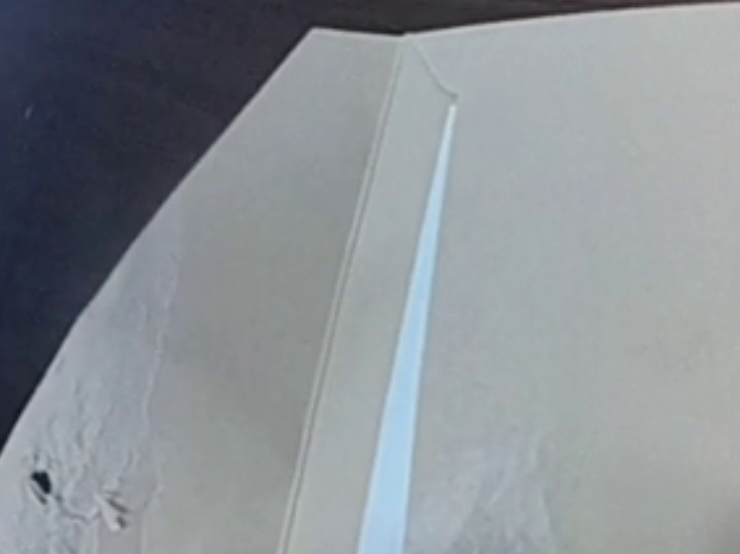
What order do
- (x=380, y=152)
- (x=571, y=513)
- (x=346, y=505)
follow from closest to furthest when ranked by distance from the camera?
(x=571, y=513) → (x=346, y=505) → (x=380, y=152)

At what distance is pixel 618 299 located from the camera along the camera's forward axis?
0.123 metres

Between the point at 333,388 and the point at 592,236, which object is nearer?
the point at 592,236

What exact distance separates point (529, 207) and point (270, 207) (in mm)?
57

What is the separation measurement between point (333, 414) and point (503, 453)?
3.3 centimetres

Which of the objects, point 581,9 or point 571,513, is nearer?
point 571,513

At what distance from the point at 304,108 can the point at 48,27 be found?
0.491 feet

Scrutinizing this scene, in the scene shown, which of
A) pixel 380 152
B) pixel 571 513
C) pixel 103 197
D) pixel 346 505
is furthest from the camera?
pixel 103 197

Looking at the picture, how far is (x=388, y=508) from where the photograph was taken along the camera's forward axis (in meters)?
0.134

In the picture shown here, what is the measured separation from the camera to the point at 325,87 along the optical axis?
6.91 inches

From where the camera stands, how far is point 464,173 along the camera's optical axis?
0.147 metres

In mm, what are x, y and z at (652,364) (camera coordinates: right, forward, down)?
(38, 116, 12)

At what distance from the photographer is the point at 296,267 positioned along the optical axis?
0.163 m

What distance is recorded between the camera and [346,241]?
6.19 inches

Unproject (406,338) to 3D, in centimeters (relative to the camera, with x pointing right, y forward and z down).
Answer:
(0.6, 14.2, 1.0)

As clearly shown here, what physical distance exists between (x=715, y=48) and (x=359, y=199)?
67 mm

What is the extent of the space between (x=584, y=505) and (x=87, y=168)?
164mm

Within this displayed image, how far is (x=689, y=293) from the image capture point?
0.116 metres

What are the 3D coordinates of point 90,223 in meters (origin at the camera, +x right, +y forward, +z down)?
(-0.071, 0.217, -0.013)

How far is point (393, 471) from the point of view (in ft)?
0.446

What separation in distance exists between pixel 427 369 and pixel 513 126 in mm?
42

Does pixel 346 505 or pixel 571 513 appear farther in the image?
pixel 346 505

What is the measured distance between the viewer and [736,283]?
0.112m
